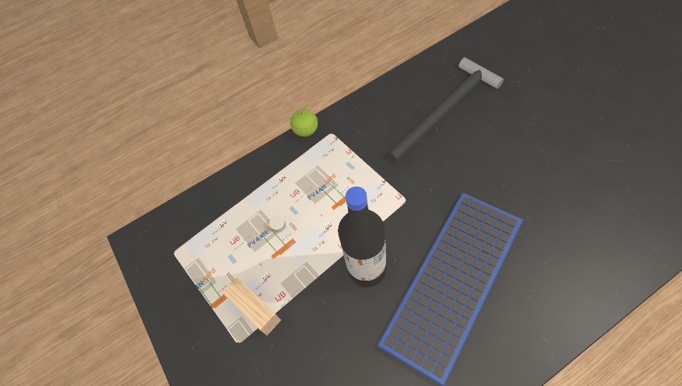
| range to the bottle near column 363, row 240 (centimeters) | 68.9 |
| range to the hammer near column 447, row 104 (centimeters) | 102.9 |
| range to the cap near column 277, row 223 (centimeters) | 93.4 |
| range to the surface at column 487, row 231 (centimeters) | 87.8 |
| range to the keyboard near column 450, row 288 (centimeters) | 83.4 |
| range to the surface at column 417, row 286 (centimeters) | 83.8 |
